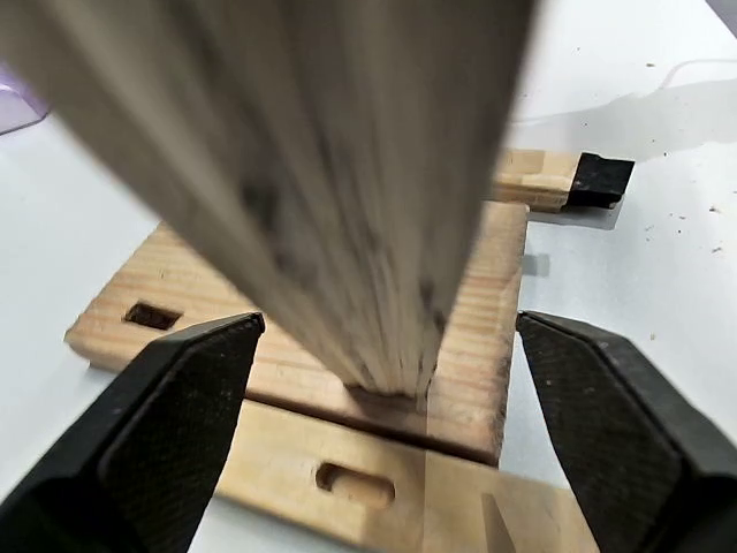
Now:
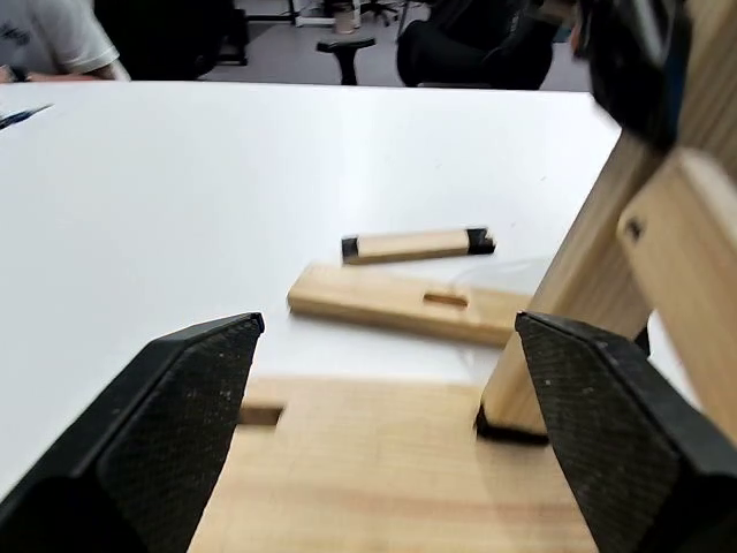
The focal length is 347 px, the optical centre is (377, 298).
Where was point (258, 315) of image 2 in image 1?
on the gripper
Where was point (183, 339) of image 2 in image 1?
on the gripper
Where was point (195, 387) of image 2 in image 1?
on the gripper
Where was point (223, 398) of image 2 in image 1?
on the gripper
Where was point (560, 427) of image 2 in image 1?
on the gripper
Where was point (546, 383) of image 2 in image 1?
on the gripper
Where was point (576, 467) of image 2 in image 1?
on the gripper
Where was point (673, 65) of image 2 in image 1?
moved
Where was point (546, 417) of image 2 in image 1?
on the gripper
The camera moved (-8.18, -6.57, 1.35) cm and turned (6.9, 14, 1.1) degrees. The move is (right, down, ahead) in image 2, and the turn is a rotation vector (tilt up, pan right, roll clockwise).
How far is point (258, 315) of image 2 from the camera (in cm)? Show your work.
Same point in image 1: it moves with the camera, so can't triangulate
Estimated depth: about 10.1 cm
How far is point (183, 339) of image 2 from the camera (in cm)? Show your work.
Same point in image 1: it moves with the camera, so can't triangulate
Estimated depth: about 7.0 cm
